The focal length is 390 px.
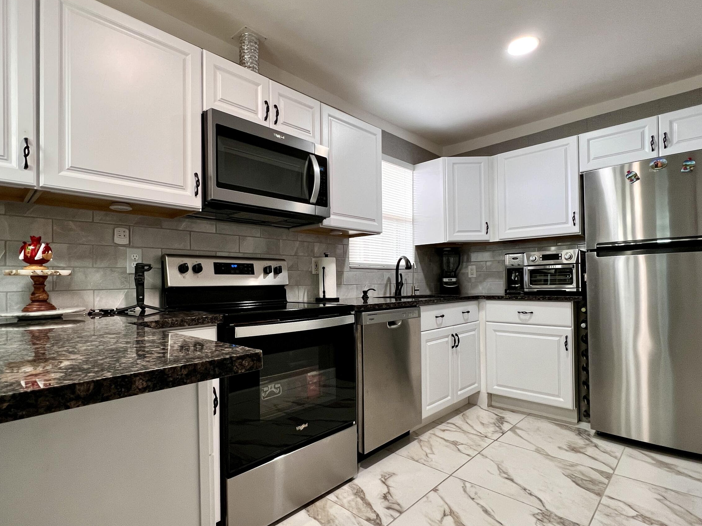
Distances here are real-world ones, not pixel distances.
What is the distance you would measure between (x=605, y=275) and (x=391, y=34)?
6.60 ft

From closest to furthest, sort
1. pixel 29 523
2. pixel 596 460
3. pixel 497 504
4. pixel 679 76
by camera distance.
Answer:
pixel 29 523, pixel 497 504, pixel 596 460, pixel 679 76

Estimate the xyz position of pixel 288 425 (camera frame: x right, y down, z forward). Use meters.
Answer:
(-0.29, 0.74, 1.74)

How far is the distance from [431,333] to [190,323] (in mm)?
1775

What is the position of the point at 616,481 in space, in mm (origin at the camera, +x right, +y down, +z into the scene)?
(1372, 1143, 2118)

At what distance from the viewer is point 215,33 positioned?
7.30 ft

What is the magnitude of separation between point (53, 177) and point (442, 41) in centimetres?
218

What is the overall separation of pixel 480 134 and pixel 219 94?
2865 mm

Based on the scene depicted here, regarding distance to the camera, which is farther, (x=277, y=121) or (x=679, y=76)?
(x=679, y=76)

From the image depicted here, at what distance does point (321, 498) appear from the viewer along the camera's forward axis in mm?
1879

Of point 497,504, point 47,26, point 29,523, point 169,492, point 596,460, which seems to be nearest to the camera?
point 29,523

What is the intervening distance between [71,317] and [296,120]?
1.52 metres

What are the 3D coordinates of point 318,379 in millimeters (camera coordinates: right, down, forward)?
(-170, 579, 1913)

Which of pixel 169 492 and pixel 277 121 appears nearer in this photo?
pixel 169 492

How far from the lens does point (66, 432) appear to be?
0.52m

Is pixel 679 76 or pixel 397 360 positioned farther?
pixel 679 76

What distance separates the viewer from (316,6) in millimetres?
2068

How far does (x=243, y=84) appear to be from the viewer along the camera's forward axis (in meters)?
2.00

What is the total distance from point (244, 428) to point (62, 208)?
124 cm

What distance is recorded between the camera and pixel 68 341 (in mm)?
810

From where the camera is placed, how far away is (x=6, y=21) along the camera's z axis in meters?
1.29

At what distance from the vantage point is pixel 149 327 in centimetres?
133

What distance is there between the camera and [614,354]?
263 centimetres
